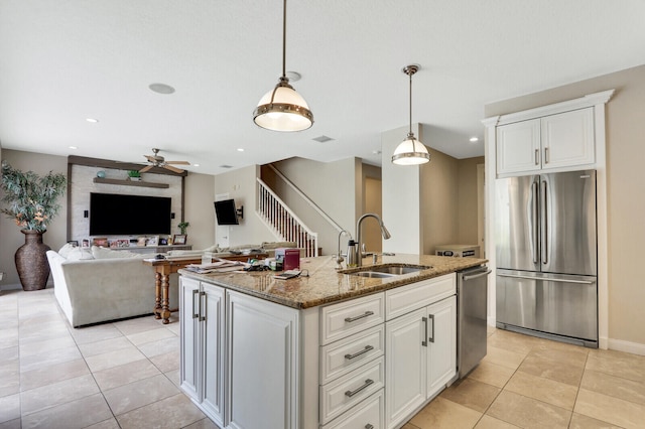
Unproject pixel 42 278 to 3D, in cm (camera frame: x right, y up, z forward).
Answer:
(-543, -124, 618)

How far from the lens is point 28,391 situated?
2373mm

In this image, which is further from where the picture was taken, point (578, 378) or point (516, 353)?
point (516, 353)

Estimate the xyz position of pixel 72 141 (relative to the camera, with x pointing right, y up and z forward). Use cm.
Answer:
(-451, 132, 574)

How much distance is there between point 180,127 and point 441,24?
399 centimetres

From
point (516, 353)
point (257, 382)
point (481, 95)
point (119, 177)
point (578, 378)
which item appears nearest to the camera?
point (257, 382)

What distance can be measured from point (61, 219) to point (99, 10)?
639cm

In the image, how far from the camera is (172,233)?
8.49 meters

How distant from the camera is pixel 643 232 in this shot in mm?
2998

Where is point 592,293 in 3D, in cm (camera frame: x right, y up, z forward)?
(269, -79, 318)

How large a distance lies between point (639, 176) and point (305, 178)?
6.43m

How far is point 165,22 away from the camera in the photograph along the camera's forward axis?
7.80 ft

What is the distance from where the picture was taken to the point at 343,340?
1.53 meters

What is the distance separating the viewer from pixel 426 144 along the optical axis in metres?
5.88

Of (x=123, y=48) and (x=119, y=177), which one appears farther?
(x=119, y=177)

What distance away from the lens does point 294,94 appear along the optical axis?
6.15ft

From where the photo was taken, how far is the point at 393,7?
87.0 inches

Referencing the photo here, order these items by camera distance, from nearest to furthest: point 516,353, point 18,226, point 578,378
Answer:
point 578,378 < point 516,353 < point 18,226

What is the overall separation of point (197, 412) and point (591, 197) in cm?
393

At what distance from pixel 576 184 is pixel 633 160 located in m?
0.49

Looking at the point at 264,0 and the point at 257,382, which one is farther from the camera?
the point at 264,0

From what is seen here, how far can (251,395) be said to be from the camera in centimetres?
163

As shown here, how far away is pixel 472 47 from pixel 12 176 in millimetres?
7960
